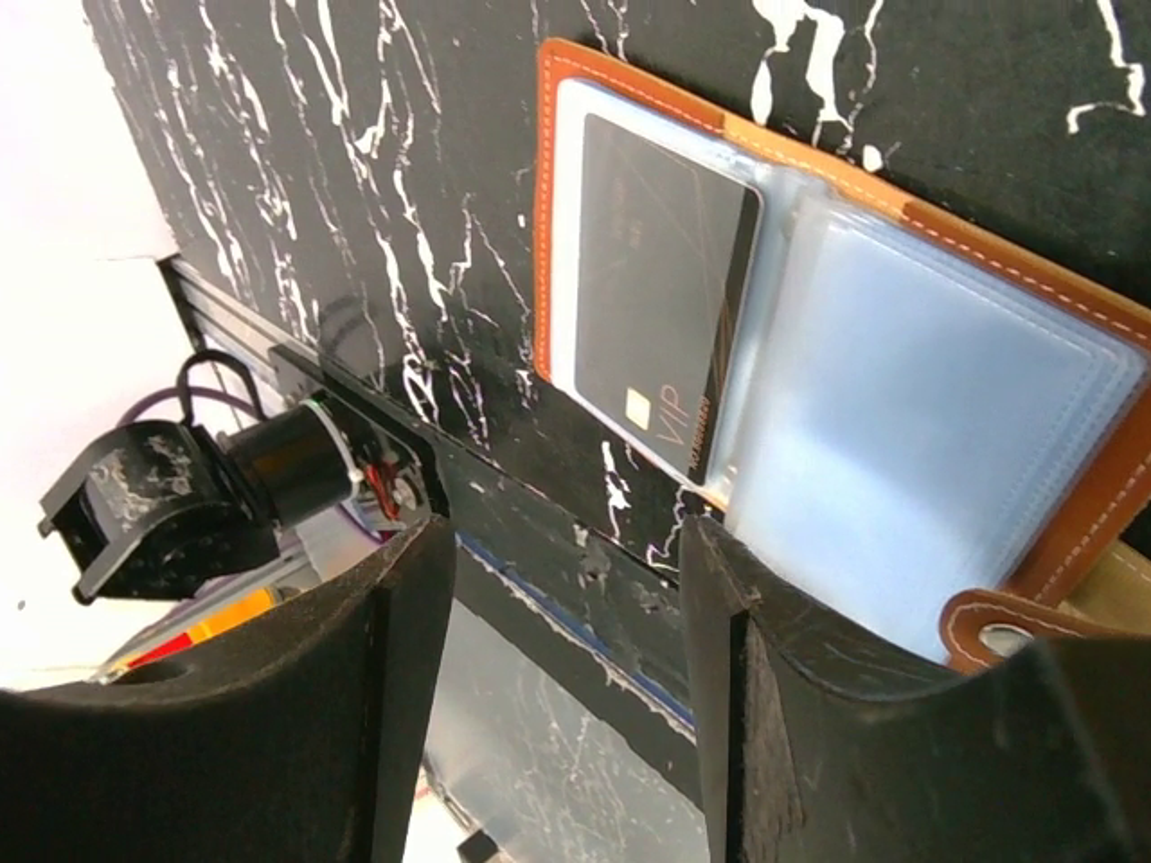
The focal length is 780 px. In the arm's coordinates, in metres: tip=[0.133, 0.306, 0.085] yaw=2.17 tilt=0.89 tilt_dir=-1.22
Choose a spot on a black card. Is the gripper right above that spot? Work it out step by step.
Black card: pixel (666, 214)
Where the gripper would land: (766, 410)
Gap right in the picture ≈ -0.033 m
Gap up in the picture ≈ 0.036 m
Picture right, in the arm's axes = (cos(yaw), sin(yaw)) = (cos(2.17), sin(2.17)) = (-0.564, 0.826)
Picture up, in the arm's axes = (-sin(yaw), cos(yaw)) = (-0.826, -0.564)
Move = gap right × picture right + gap up × picture up = -0.033 × (-0.564, 0.826) + 0.036 × (-0.826, -0.564) = (-0.011, -0.048) m
Goal = tip + move = (0.133, 0.306) + (-0.011, -0.048) = (0.122, 0.258) m
Length of the move = √((-0.011)² + (-0.048)²) = 0.049 m
Lined up (within 0.02 m)? 0.049 ≥ 0.02, so no
